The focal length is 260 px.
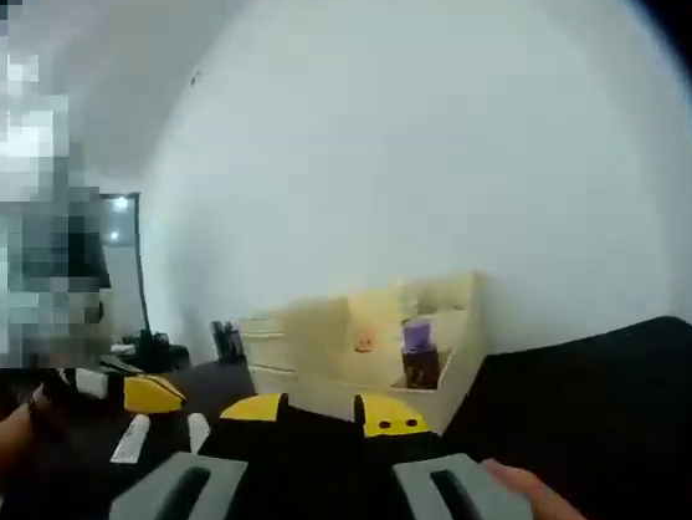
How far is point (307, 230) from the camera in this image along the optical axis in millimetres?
599

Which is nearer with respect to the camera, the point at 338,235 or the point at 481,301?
the point at 481,301

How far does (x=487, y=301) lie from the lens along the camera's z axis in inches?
14.72

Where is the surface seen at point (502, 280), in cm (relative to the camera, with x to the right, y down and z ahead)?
(24.7, 2.9, 35.8)

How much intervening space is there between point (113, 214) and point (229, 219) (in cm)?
214.9

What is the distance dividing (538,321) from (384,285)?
11.30 inches

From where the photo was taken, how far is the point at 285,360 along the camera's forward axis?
0.348 m

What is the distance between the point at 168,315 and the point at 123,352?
45.5 cm

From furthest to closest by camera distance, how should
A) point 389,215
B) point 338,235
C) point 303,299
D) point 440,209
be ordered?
1. point 303,299
2. point 338,235
3. point 389,215
4. point 440,209

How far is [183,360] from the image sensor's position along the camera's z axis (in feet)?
3.886

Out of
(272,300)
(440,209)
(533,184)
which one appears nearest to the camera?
(533,184)

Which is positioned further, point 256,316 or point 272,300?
point 272,300

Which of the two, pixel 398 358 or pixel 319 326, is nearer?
pixel 398 358

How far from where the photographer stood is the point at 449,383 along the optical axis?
8.74 inches

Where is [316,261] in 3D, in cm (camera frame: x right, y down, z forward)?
(-6.7, 0.4, 58.7)

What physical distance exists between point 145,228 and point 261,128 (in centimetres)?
180.5

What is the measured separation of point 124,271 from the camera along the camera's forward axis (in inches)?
71.94

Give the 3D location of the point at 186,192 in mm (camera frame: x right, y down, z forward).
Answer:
(-763, -341, 1074)

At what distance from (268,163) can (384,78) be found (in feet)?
1.279

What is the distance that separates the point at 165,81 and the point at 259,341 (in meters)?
1.812

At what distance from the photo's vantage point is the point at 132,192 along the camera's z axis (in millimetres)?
1937

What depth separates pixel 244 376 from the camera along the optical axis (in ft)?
1.785

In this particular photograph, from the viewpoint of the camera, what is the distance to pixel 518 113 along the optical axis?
0.311 meters
